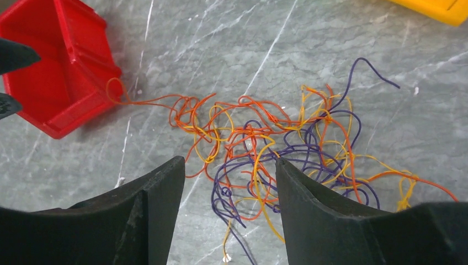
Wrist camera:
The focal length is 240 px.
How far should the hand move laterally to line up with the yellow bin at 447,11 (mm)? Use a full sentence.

The left/right gap between the gripper fingers and the yellow bin at 447,11 measures 184 mm right.

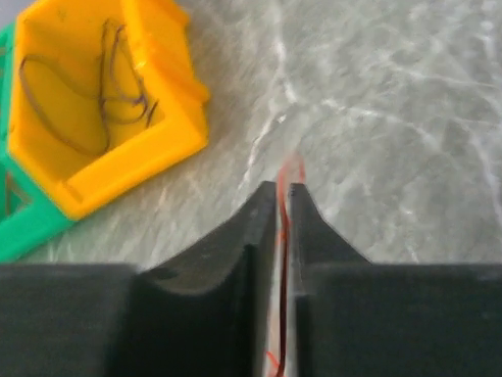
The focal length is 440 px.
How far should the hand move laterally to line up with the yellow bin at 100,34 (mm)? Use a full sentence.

The left/right gap between the gripper fingers and the yellow bin at 100,34 measures 174 mm left.

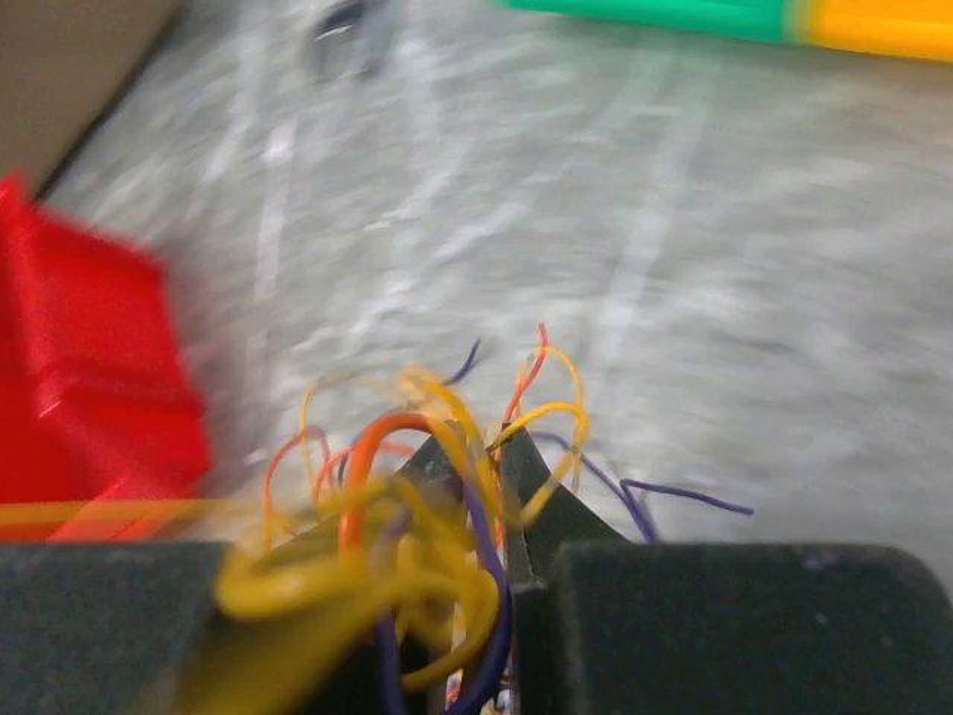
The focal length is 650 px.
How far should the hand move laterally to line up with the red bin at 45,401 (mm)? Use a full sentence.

The left/right gap between the gripper fingers and the red bin at 45,401 measures 176 mm left.

